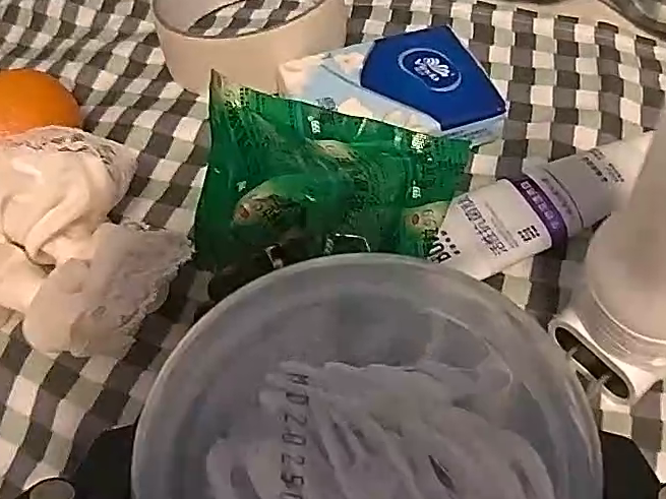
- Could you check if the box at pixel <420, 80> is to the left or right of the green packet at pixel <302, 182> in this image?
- Right
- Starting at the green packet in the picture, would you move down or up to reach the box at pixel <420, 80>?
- Up
